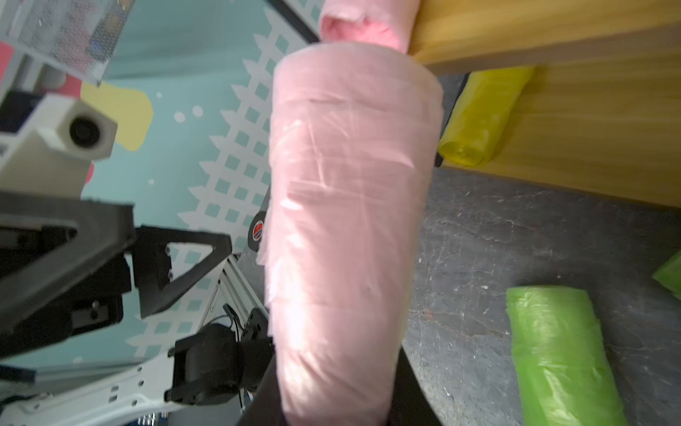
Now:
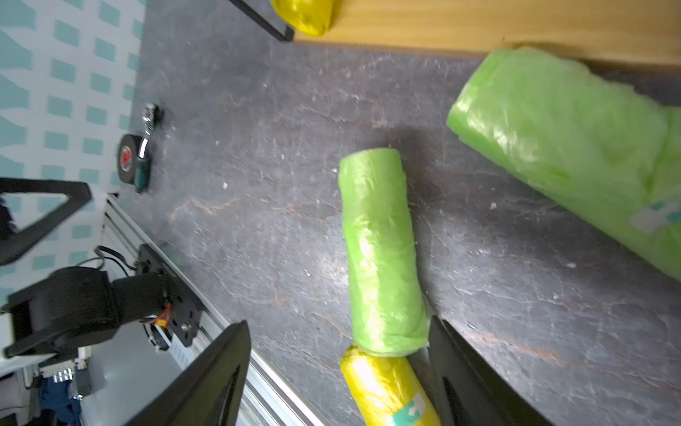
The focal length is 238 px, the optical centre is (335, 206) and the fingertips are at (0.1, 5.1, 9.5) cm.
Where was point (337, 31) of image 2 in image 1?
[490, 165]
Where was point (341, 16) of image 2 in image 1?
[499, 155]
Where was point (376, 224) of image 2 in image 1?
[577, 373]
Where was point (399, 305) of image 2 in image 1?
out of view
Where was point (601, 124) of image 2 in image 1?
out of view
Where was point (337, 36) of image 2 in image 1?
[489, 169]
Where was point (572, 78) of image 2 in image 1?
out of view
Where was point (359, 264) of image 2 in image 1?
[553, 413]
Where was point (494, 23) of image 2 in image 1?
out of view
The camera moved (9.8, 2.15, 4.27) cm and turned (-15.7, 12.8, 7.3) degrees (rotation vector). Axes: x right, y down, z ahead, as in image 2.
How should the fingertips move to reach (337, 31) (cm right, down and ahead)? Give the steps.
Same point in image 1: (490, 165)
Lens distortion: small
With the camera's turn undone = (490, 165) rotated by (15.7, -12.8, -7.3) degrees = (423, 85)
Shift in x = 423 - 337 = 86 px
Pixels from centre = 423 - 335 = 88 px
Depth = (focal length * move right - pixels from centre * move ahead) / shift = (238 * 9.8 - 88 * 4.27) / 86 = (2332.4 - 375.76) / 86 = 1956.64 / 86 = 22.8 cm
Right of the camera ≈ 0.2 cm
Down from the camera ≈ -15.6 cm
From the fingertips = (right, down, depth) - fingertips = (0.2, -15.6, 22.8) - (0.1, 5.1, 9.5) = (0.1, -20.7, 13.3) cm
Would the fingertips close on that exact spot? no
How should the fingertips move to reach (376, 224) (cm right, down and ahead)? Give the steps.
Same point in image 1: (577, 373)
Lens distortion: small
With the camera's turn undone = (577, 373) rotated by (15.7, -12.8, -7.3) degrees = (480, 252)
Shift in x = 480 - 376 = 104 px
Pixels from centre = 480 - 335 = 145 px
Depth = (focal length * move right - pixels from centre * move ahead) / shift = (238 * 9.8 - 145 * 4.27) / 104 = (2332.4 - 619.15) / 104 = 1713.25 / 104 = 16.5 cm
Right of the camera = (x - centre x) * depth / focal length = (376 - 335) * 16.5 / 238 = 2.8 cm
Down from the camera = (y - centre y) * depth / focal length = (224 - 206) * 16.5 / 238 = 1.2 cm
From the fingertips = (right, down, depth) - fingertips = (2.8, 1.2, 16.5) - (0.1, 5.1, 9.5) = (2.7, -3.9, 7.0) cm
Would the fingertips close on that exact spot? no
